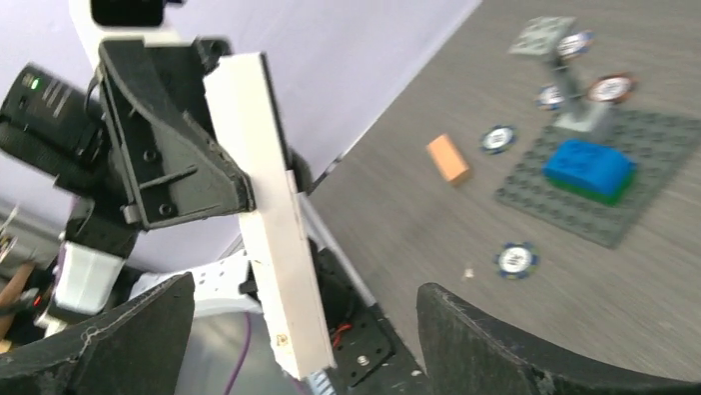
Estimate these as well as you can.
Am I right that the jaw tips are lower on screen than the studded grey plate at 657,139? yes
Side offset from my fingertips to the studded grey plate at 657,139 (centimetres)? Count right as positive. +30
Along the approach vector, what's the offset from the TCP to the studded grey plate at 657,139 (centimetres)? 22
